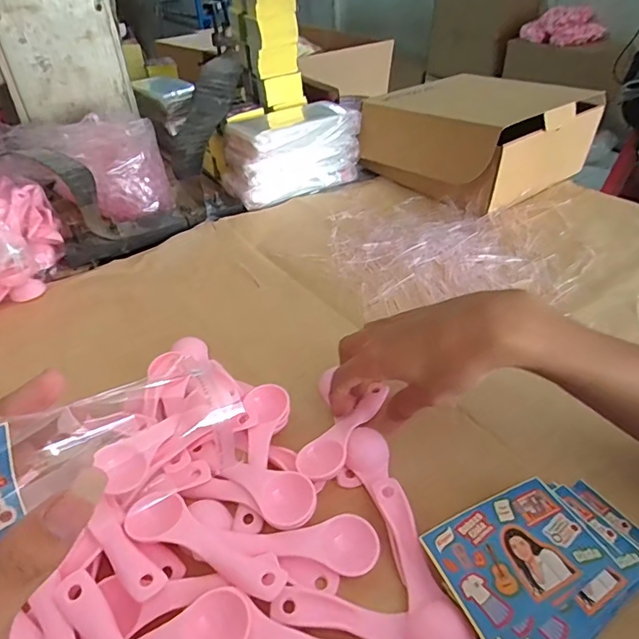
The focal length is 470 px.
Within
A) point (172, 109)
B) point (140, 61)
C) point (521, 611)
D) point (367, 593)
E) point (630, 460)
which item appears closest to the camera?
point (521, 611)

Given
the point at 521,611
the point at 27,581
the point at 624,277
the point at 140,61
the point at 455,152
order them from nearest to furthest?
the point at 27,581, the point at 521,611, the point at 624,277, the point at 455,152, the point at 140,61

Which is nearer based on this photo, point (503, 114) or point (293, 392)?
point (293, 392)

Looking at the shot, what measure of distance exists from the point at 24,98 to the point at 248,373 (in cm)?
58.2

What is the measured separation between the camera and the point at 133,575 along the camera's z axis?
27.3 cm

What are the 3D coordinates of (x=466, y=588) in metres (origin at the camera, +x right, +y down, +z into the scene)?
(0.082, 0.150, 0.262)

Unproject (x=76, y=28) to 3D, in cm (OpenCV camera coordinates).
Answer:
(-35.4, -42.3, 68.6)

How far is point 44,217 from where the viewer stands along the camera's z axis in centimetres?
55.8

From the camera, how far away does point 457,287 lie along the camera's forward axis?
0.505 metres

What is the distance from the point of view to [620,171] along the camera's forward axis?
7.256 ft

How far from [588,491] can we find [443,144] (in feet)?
1.560

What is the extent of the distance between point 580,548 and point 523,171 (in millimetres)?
549

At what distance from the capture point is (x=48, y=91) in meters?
0.703

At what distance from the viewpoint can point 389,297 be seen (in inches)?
19.23

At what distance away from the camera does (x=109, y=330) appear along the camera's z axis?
483 millimetres

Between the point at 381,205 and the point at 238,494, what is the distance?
0.482m

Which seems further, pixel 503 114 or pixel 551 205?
pixel 503 114

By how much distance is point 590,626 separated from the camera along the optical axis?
0.248m

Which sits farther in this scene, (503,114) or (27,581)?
(503,114)

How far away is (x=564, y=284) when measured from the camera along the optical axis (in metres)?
0.515

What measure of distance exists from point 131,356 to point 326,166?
0.433 metres

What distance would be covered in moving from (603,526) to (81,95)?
33.24 inches

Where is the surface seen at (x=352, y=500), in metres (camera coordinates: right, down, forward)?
(0.023, 0.127, 0.330)
